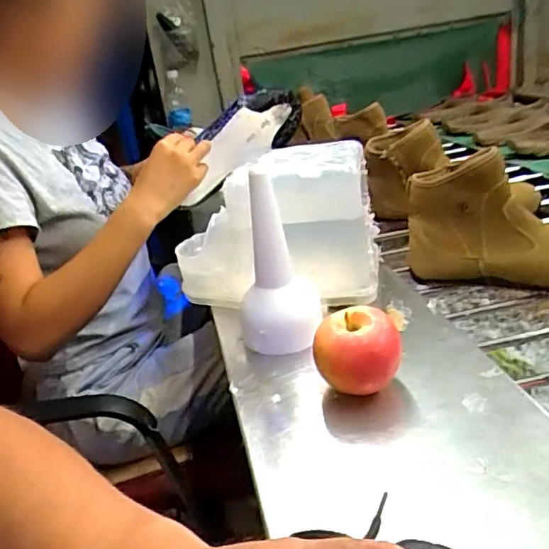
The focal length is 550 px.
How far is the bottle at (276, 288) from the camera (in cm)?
56.2
